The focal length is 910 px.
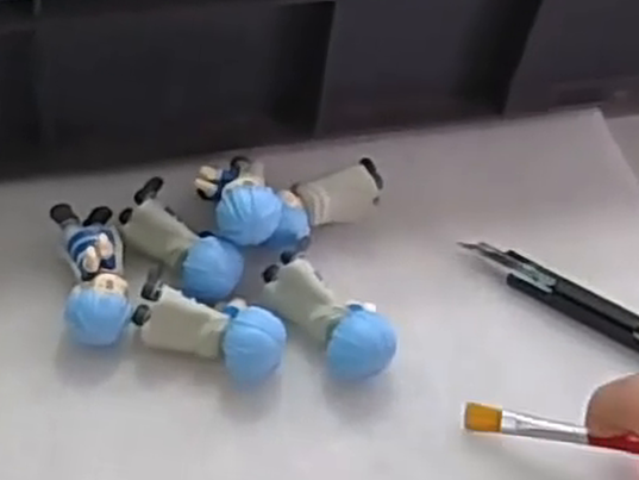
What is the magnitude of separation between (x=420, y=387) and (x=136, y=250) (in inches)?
5.29

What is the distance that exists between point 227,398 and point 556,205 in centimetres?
19.2

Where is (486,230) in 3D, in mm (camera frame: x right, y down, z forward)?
(77, -6, 456)

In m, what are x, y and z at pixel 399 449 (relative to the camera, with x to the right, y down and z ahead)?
(0.029, 0.080, 0.384)

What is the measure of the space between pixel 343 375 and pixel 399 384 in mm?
28

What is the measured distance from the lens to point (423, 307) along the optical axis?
1.406 feet

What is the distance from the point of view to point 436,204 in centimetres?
46.2

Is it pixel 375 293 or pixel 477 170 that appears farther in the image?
pixel 477 170

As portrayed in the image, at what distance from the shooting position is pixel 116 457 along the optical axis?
1.191ft

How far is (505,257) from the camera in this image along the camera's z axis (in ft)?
1.47

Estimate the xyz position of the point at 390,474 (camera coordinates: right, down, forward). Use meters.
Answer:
(0.025, 0.088, 0.377)

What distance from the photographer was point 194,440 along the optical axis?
0.37 meters

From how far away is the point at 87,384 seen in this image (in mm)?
381

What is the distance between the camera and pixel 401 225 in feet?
1.49

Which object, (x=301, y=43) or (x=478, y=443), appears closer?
(x=478, y=443)

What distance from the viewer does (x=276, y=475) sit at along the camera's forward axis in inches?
14.51

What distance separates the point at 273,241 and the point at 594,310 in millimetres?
142

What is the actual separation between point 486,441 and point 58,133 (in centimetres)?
22.7

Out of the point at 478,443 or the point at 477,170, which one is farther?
the point at 477,170

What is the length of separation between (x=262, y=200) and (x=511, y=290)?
12.2cm

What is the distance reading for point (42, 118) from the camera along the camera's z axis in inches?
16.32
